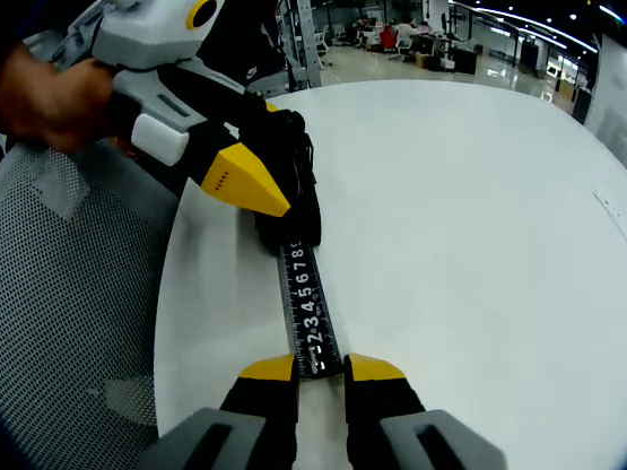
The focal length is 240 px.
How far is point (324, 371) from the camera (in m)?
0.11
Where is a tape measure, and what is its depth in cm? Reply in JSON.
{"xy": [311, 331], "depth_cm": 12.4}
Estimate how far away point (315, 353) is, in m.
0.12
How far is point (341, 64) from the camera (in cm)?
352.6
